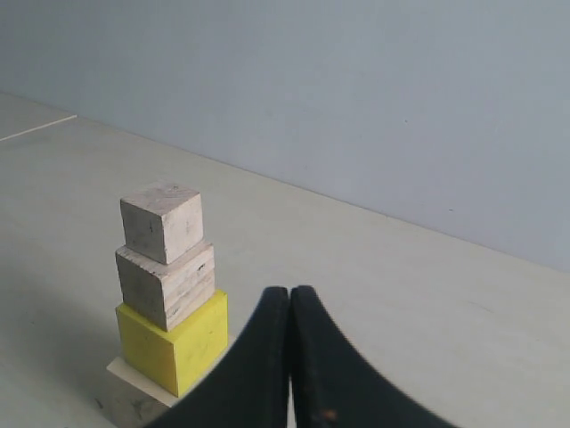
**Before I do anything, I need to know how wide the small wood cube at <163, 226> is. I need it in centimeters. Just the number.**
5.3

**What depth would a depth sensor at the camera report for the yellow cube at <175, 357> in centimeters? Just the number.**
31.6

